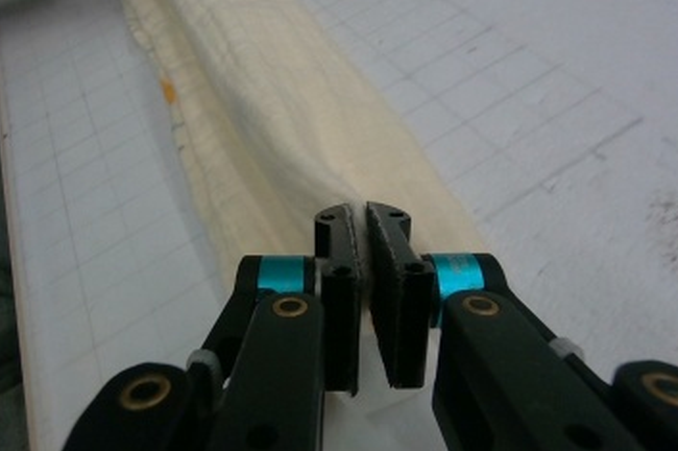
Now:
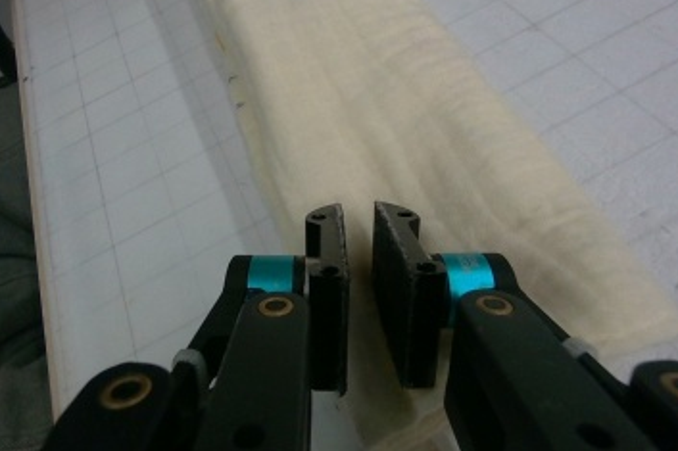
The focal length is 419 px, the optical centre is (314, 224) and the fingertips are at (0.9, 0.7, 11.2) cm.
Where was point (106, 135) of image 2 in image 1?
[74, 178]
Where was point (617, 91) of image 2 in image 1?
[462, 122]
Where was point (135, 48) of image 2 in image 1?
[99, 107]
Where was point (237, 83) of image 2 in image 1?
[182, 128]
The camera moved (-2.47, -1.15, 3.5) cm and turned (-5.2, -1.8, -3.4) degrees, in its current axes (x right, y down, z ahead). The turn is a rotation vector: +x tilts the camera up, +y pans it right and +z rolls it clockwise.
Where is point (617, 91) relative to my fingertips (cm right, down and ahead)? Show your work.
Match in image 1: (462, 122)
Lens distortion: small
With the camera's turn undone = (462, 122) rotated by (5.2, 1.8, 3.4) degrees = (488, 89)
Parallax in x = 488 - 617 = -129 px
Pixels from centre = 488 - 314 = 174 px
Depth = (focal length · move right - pixels from centre · move ahead) / parallax = (419 · (-2.47) - 174 · 3.5) / (-129) = (-1034.93 - 609) / (-129) = -1643.93 / (-129) = 12.7 cm
Right of the camera = (x - centre x) · depth / focal length = (617 - 314) · 12.7 / 419 = 9.2 cm
Down from the camera = (y - centre y) · depth / focal length = (91 - 224) · 12.7 / 419 = -4.0 cm
From the fingertips = (right, down, depth) - fingertips = (9.2, -4.0, 12.7) - (0.9, 0.7, 11.2) = (8.3, -4.7, 1.5) cm
If I closed now, would that point be between the fingertips? no
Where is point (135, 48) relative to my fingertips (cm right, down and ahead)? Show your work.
Match in image 1: (99, 107)
Lens distortion: small
With the camera's turn undone = (99, 107) rotated by (5.2, 1.8, 3.4) degrees = (117, 54)
Parallax in x = 117 - 135 = -18 px
Pixels from centre = 117 - 314 = -197 px
Depth = (focal length · move right - pixels from centre · move ahead) / parallax = (419 · (-2.47) - (-197) · 3.5) / (-18) = (-1034.93 - (-689.5)) / (-18) = -345.43 / (-18) = 19.2 cm
Right of the camera = (x - centre x) · depth / focal length = (135 - 314) · 19.2 / 419 = -8.2 cm
Down from the camera = (y - centre y) · depth / focal length = (48 - 224) · 19.2 / 419 = -8.1 cm
From the fingertips = (right, down, depth) - fingertips = (-8.2, -8.1, 19.2) - (0.9, 0.7, 11.2) = (-9.1, -8.8, 8.0) cm
If I closed now, would that point be between the fingertips? no
